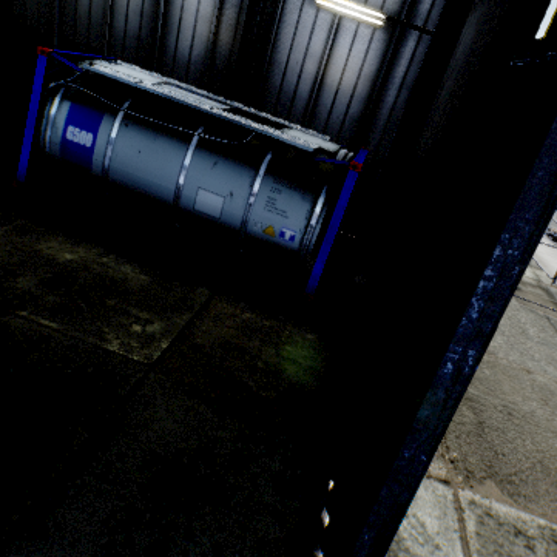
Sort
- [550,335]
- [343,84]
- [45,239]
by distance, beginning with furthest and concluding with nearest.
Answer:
[550,335]
[343,84]
[45,239]

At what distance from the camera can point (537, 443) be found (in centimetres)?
830

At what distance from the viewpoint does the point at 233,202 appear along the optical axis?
1004 centimetres

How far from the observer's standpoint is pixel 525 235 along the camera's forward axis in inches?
105

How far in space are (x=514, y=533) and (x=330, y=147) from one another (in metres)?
7.42

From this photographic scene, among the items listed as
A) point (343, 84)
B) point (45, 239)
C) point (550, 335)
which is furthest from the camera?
point (550, 335)

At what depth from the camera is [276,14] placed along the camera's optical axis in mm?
11263

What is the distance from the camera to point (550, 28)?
3222mm

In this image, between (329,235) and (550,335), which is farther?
(550,335)

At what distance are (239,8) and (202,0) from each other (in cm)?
97

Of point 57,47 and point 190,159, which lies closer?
point 190,159

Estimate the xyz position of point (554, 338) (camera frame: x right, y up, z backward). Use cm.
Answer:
(728, -151, -1274)

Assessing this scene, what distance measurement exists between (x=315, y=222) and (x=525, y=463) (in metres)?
5.38

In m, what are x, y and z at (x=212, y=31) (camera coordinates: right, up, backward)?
(-1.66, 6.25, -11.83)

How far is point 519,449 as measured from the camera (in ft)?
26.2

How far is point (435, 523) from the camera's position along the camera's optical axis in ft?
20.4

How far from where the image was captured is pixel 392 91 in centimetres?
1154

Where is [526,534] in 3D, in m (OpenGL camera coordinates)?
(3.15, -3.15, -6.48)

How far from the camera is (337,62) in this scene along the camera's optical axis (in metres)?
11.5

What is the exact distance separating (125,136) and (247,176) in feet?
8.74

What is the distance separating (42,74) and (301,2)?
5925 millimetres

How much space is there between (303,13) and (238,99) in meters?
2.64
